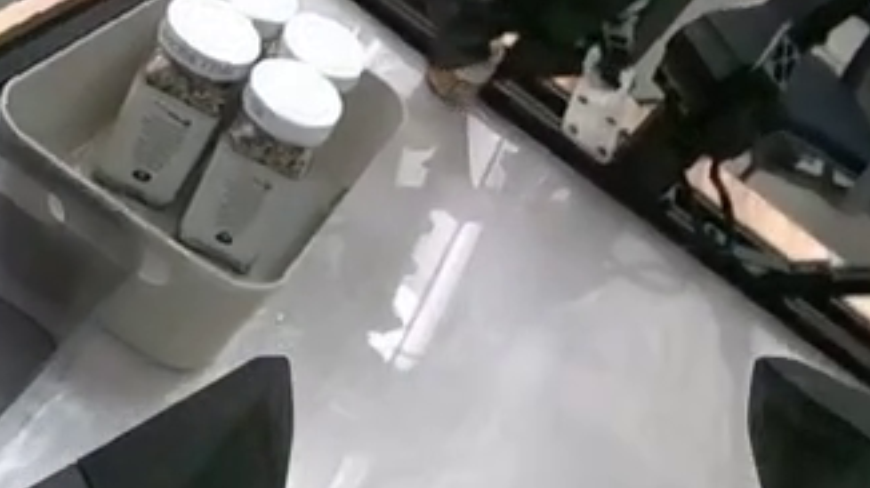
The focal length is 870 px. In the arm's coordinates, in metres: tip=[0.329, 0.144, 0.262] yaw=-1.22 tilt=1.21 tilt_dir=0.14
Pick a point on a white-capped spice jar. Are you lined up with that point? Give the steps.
White-capped spice jar: pixel (252, 206)
Going straight down, the gripper lands: below the image
Gap right in the image ≈ -0.004 m
Gap up in the image ≈ 0.262 m
Image right, in the arm's axes = (cos(yaw), sin(yaw)) = (cos(-1.22), sin(-1.22)) = (0.344, -0.939)
Image up, in the arm's axes = (-sin(yaw), cos(yaw)) = (0.939, 0.344)
Move = gap right × image right + gap up × image up = -0.004 × (0.344, -0.939) + 0.262 × (0.939, 0.344) = (0.245, 0.094) m
Target = tip + move = (0.329, 0.144) + (0.245, 0.094) = (0.574, 0.238) m
Distance to move = √(0.245² + 0.094²) = 0.262 m
Lined up (within 0.02 m)? 0.262 ≥ 0.02, so no
